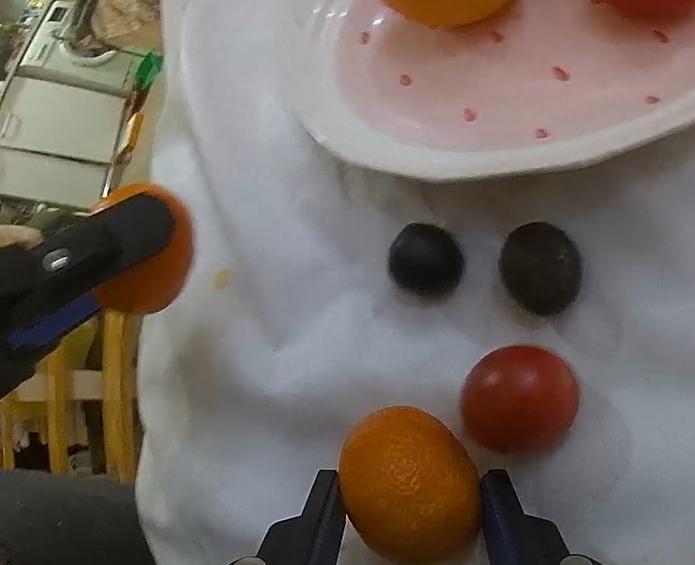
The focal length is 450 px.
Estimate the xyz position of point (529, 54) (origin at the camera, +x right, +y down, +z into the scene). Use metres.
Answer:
(0.063, -0.089, 0.145)

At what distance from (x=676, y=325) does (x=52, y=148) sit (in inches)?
103.54

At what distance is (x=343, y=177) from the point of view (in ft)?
0.591

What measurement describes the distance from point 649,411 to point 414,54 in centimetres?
16.4

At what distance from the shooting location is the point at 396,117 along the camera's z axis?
6.66 inches

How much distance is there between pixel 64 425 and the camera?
1275 mm

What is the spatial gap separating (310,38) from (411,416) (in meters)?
0.176

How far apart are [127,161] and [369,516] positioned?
2.460 m

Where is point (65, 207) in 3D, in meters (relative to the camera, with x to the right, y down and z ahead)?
(-1.447, -0.449, 1.987)

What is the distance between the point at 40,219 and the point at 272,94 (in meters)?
2.245

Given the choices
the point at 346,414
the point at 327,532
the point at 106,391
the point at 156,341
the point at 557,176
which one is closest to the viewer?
the point at 327,532

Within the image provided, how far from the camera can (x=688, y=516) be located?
7.4 cm

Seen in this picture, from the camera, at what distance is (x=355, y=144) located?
15.2cm

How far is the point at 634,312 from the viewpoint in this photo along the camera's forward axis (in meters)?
0.101

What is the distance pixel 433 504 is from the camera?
97mm

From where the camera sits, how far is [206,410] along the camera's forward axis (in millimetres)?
196

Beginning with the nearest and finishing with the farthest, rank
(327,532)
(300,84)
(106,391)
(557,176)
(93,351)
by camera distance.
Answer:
(327,532) → (557,176) → (300,84) → (106,391) → (93,351)

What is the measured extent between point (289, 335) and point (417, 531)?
9.9cm

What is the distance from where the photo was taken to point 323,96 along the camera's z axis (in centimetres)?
17.7

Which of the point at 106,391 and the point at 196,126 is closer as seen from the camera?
the point at 196,126

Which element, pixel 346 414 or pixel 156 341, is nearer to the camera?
pixel 346 414

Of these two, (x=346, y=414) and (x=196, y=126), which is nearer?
(x=346, y=414)

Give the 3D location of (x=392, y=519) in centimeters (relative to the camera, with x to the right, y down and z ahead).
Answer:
(1.0, 5.6, 9.8)
